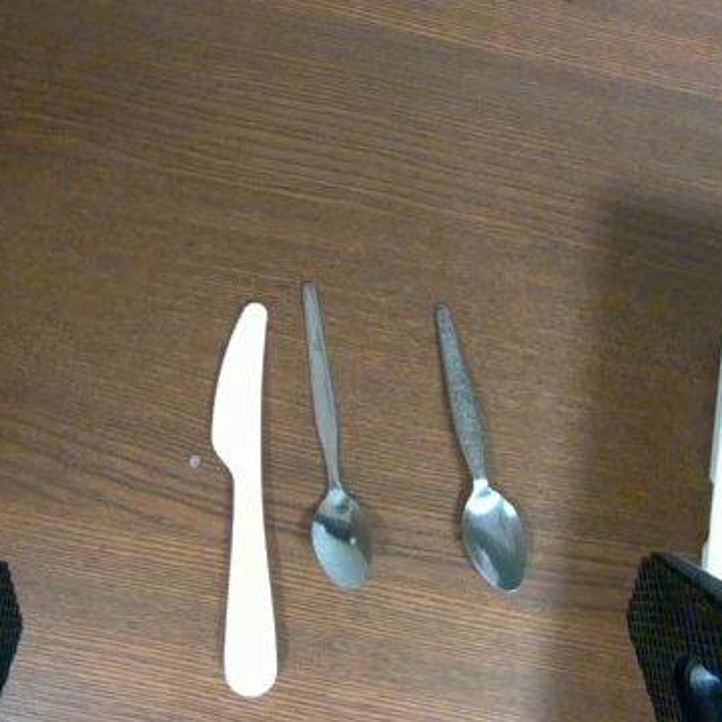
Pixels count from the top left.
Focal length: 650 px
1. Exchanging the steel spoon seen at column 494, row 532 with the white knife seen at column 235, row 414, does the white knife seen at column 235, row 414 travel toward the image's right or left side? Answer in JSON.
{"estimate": "right"}
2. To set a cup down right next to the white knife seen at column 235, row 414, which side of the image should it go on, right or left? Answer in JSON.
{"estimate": "left"}
